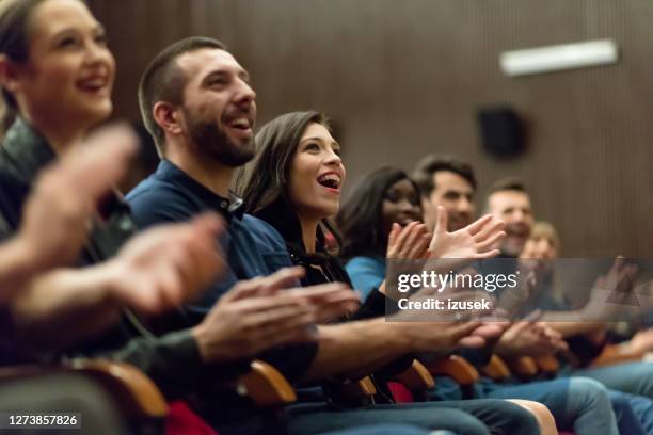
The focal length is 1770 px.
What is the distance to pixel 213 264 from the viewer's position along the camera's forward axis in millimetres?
2175

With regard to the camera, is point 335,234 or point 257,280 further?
point 335,234

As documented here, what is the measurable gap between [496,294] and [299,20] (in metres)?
6.51

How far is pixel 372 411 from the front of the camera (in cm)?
328

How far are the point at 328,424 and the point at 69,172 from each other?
4.14ft

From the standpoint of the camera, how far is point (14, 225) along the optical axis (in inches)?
90.5

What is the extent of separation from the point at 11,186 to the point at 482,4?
7891 mm

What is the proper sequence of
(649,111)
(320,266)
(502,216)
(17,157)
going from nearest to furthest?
(17,157) < (320,266) < (502,216) < (649,111)

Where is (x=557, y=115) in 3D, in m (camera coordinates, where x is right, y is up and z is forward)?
(1.29, 0.57, 9.85)

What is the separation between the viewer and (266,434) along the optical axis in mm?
2811

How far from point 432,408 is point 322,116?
3.08ft

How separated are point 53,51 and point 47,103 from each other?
0.07m

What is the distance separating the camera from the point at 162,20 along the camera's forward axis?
419 inches

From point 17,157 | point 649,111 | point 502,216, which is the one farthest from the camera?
point 649,111

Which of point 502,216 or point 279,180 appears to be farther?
point 502,216

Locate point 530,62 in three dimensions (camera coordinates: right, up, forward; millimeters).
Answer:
(1137, 864, 9853)

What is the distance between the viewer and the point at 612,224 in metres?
9.56

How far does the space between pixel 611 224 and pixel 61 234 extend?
783 centimetres

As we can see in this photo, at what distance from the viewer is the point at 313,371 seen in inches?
114

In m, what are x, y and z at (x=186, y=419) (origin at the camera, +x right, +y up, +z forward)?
(-0.21, -0.31, 2.70)

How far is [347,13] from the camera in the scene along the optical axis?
34.4 ft

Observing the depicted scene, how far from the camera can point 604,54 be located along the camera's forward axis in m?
9.64

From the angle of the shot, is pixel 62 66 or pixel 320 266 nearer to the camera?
pixel 62 66
